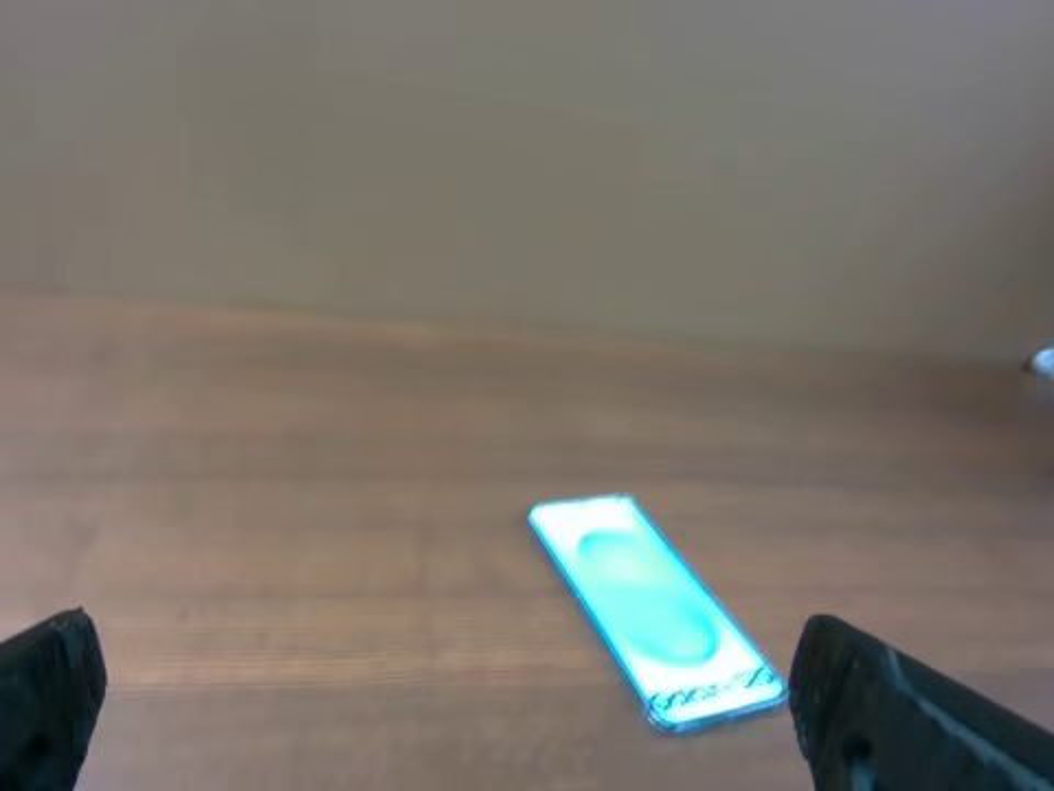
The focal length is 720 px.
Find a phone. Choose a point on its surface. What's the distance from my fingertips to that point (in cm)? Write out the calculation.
Where the fingertips would meet: pixel (450, 650), depth ≈ 9.5 cm
Phone: pixel (703, 677), depth ≈ 31.8 cm
Forward = object depth - fingertip depth = 31.8 - 9.5 = 22.3 cm
Right of the fingertips ≈ 11.1 cm
Down from the fingertips ≈ 9.2 cm
Distance = √(forward² + right² + down²) = √(22.3² + 11.1² + 9.2²) = 26.6 cm
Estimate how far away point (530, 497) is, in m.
0.43
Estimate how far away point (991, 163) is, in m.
0.65
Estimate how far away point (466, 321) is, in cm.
64.1
